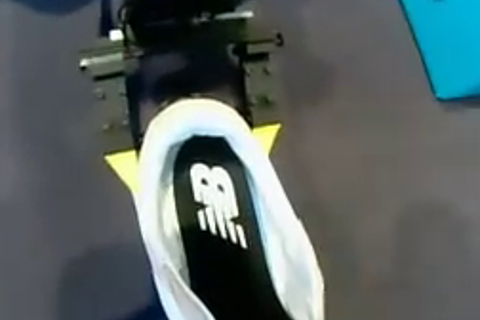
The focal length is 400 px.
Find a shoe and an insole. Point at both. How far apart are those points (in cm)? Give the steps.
Shoe: at (237, 275), depth ~ 26.1 cm
Insole: at (220, 229), depth ~ 26.2 cm
Offset in the image plane ~ 3.2 cm
Depth offset = 26.2 - 26.1 = 0.1 cm
Total distance = sqrt(offset in the image plane**2 + depth offset**2) = sqrt(3.2**2 + 0.1**2) = 3.2 cm
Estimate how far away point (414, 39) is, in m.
0.36
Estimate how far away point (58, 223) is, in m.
0.27
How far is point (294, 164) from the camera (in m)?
0.32
